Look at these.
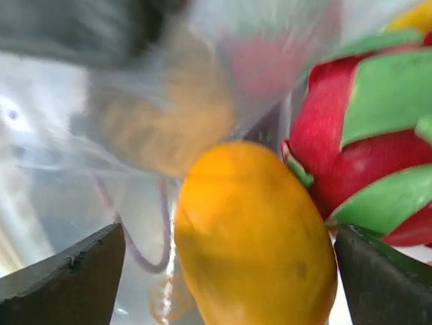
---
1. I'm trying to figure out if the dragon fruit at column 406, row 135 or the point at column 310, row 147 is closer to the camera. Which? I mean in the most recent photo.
The dragon fruit at column 406, row 135.
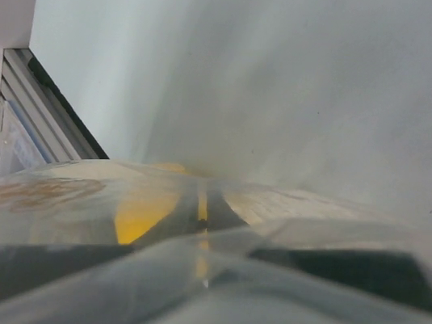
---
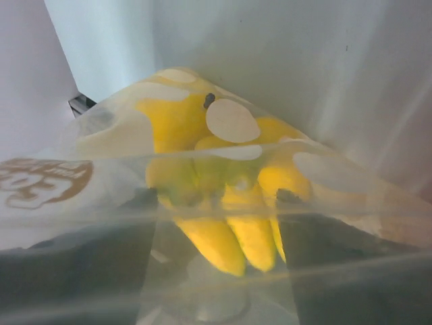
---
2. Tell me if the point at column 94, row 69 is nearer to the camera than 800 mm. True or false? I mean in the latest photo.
True.
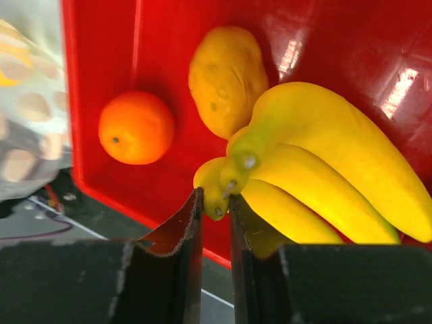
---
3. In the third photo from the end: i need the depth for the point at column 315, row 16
162 mm.
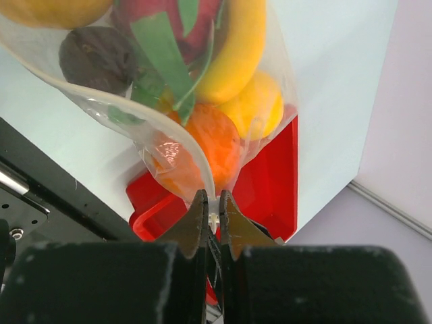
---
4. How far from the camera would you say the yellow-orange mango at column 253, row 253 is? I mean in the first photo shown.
134 mm.
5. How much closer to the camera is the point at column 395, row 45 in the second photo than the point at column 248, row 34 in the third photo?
34 mm.
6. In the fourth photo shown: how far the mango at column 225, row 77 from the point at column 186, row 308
172 mm.
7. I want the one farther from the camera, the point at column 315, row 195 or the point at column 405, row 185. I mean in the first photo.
The point at column 315, row 195.
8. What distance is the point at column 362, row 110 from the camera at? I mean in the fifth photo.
751 mm.
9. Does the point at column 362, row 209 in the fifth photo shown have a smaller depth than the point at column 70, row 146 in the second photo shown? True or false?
False.
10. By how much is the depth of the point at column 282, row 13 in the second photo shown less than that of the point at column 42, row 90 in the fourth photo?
158 mm.
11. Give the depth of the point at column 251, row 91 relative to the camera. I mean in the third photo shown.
203 mm.
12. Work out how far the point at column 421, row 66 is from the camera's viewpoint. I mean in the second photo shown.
142 mm.
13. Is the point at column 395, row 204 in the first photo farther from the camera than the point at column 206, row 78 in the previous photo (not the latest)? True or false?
False.
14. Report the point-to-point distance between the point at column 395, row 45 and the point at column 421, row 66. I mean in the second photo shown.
15 mm.
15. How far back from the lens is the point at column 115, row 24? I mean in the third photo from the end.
264 mm.
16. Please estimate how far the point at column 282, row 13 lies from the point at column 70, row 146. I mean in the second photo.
270 mm.
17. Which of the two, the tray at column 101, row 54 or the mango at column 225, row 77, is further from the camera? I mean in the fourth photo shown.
The tray.
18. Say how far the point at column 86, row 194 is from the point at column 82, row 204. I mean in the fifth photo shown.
16 mm.
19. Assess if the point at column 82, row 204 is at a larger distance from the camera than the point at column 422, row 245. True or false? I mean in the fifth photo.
False.
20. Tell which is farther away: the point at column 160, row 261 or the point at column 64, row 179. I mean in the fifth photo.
The point at column 64, row 179.
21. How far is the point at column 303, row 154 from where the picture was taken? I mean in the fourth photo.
199 mm.
